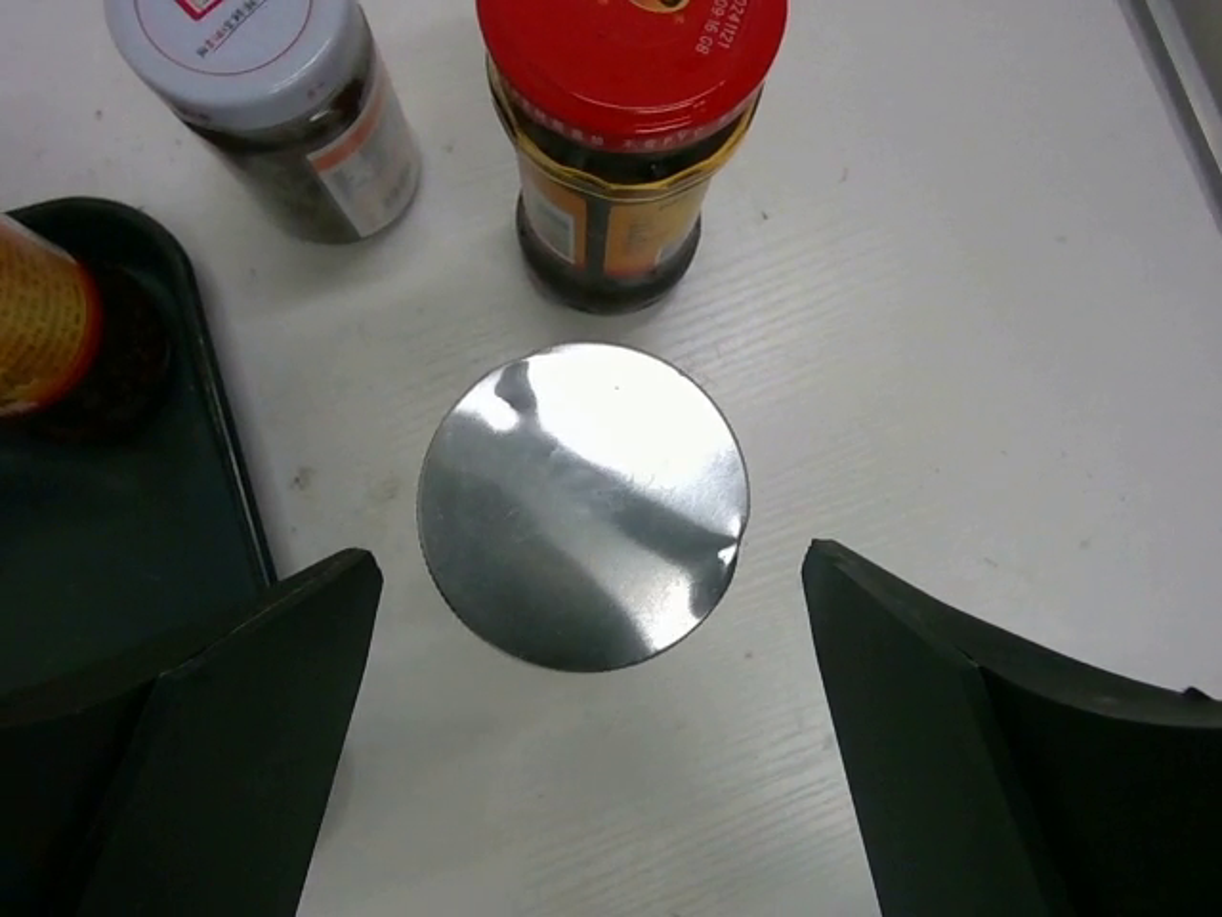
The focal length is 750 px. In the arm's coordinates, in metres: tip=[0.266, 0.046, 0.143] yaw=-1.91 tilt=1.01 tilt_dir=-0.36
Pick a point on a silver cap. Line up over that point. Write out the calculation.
Silver cap: pixel (583, 505)
Spot straight below the gripper: (589, 562)
Error right in the picture: about 0.000 m
Error up in the picture: about 0.009 m
Picture right, in the arm's axes = (cos(yaw), sin(yaw)) = (cos(-1.91), sin(-1.91)) = (-0.333, -0.943)
Picture up, in the arm's axes = (-sin(yaw), cos(yaw)) = (0.943, -0.333)
Move = error right * picture right + error up * picture up = 0.000 * (-0.333, -0.943) + 0.009 * (0.943, -0.333) = (0.008, -0.003) m
Goal = tip + move = (0.266, 0.046) + (0.008, -0.003) = (0.274, 0.043) m
Length of the move = sqrt(0.008^2 + (-0.003)^2) = 0.009 m
Already lined up (within 0.02 m)? 0.009 < 0.02, so yes
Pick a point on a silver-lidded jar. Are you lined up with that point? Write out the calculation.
Silver-lidded jar: pixel (281, 81)
Spot straight below the gripper: (589, 562)
Error right in the picture: about -0.078 m
Error up in the picture: about 0.123 m
Picture right, in the arm's axes = (cos(yaw), sin(yaw)) = (cos(-1.91), sin(-1.91)) = (-0.333, -0.943)
Picture up, in the arm's axes = (-sin(yaw), cos(yaw)) = (0.943, -0.333)
Move = error right * picture right + error up * picture up = -0.078 * (-0.333, -0.943) + 0.123 * (0.943, -0.333) = (0.142, 0.033) m
Goal = tip + move = (0.266, 0.046) + (0.142, 0.033) = (0.408, 0.079) m
Length of the move = sqrt(0.142^2 + 0.033^2) = 0.146 m
Lined up (within 0.02 m)? 0.146 >= 0.02, so no
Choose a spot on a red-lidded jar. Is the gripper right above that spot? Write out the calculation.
Red-lidded jar: pixel (625, 100)
Spot straight below the gripper: (589, 562)
Error right in the picture: about 0.008 m
Error up in the picture: about 0.093 m
Picture right, in the arm's axes = (cos(yaw), sin(yaw)) = (cos(-1.91), sin(-1.91)) = (-0.333, -0.943)
Picture up, in the arm's axes = (-sin(yaw), cos(yaw)) = (0.943, -0.333)
Move = error right * picture right + error up * picture up = 0.008 * (-0.333, -0.943) + 0.093 * (0.943, -0.333) = (0.085, -0.039) m
Goal = tip + move = (0.266, 0.046) + (0.085, -0.039) = (0.351, 0.007) m
Length of the move = sqrt(0.085^2 + (-0.039)^2) = 0.094 m
Lined up (within 0.02 m)? 0.094 >= 0.02, so no
